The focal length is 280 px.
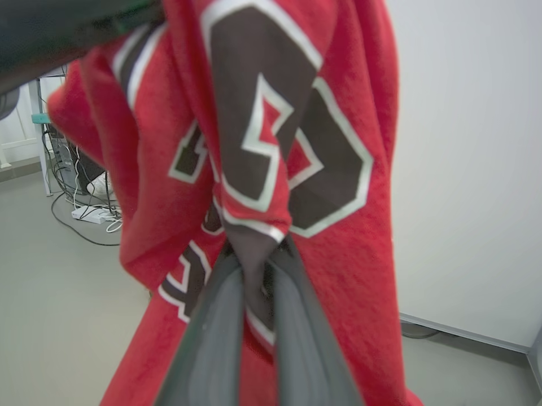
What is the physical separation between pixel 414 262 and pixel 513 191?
23.2 cm

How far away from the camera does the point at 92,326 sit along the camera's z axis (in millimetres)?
759

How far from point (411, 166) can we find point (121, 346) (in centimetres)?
81.9

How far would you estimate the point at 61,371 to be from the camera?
0.63m

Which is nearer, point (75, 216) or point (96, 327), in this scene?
point (96, 327)

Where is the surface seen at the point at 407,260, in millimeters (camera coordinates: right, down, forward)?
(306, 129, 632)

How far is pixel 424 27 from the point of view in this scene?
467 mm

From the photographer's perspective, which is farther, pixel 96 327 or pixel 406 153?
pixel 96 327

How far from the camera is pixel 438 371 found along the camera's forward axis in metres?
0.62

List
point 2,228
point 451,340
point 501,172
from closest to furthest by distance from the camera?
point 501,172, point 451,340, point 2,228

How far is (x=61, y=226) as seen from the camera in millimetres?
1317

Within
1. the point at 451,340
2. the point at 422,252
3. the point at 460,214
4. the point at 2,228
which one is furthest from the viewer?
the point at 2,228

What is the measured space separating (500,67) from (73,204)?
1.88 m

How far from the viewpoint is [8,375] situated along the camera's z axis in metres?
0.62

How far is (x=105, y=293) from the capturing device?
883 millimetres

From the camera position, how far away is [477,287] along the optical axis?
58.5 centimetres

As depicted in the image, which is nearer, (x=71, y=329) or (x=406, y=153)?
(x=406, y=153)

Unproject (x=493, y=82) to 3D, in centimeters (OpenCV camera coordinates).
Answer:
(36.7, -19.9, 45.4)

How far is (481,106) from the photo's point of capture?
0.47 metres

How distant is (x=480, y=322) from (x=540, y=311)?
0.368 feet

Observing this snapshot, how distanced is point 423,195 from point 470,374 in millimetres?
427

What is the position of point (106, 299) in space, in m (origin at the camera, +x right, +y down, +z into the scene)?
(-0.525, 0.308, 0.859)

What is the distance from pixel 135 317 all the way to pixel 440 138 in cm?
88.3
